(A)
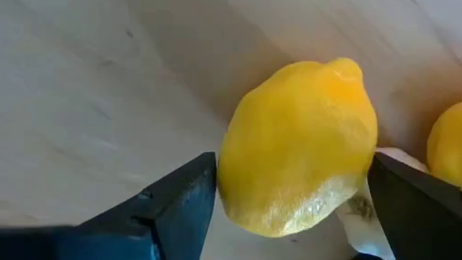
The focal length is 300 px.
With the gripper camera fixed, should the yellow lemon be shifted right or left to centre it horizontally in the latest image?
left

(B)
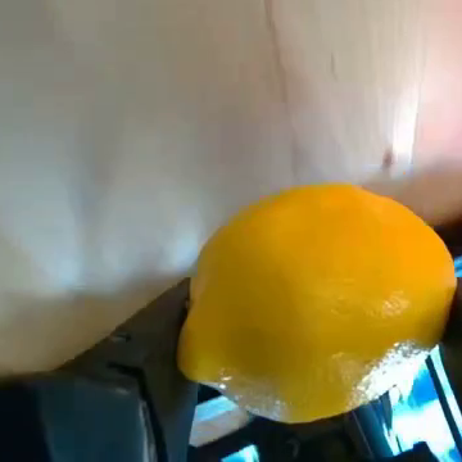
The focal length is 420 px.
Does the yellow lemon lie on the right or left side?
right

